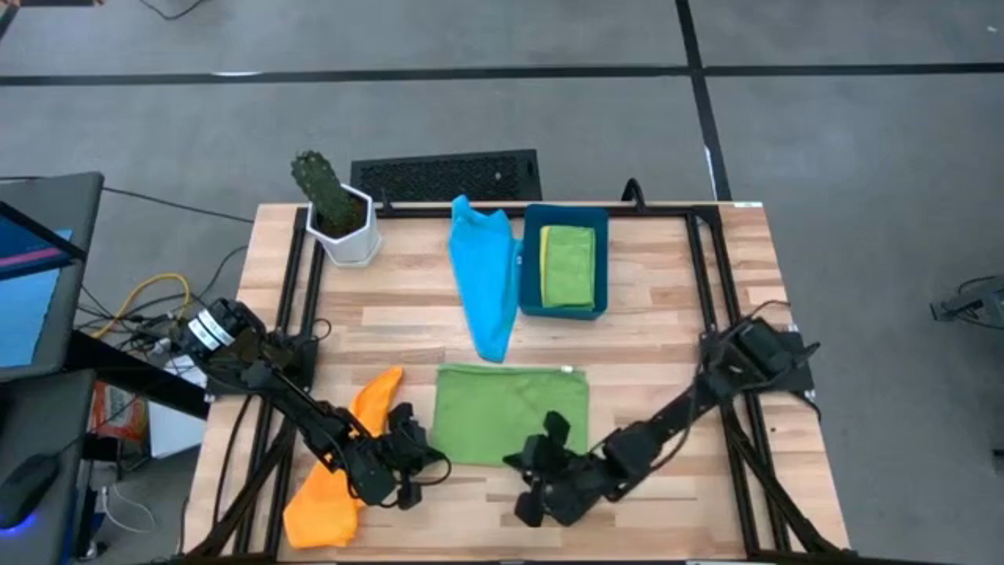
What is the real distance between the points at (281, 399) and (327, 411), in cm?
9.5
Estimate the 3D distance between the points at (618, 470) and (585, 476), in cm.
5.1
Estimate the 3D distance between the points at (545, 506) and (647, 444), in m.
0.22
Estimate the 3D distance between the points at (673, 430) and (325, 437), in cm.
52.7
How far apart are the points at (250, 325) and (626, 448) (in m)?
0.56
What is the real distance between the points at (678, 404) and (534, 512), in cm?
29.6
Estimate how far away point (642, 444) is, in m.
0.72
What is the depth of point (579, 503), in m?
0.70
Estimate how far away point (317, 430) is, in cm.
77.5
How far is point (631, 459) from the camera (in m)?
0.73
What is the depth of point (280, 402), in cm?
70.5
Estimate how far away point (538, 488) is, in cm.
82.6
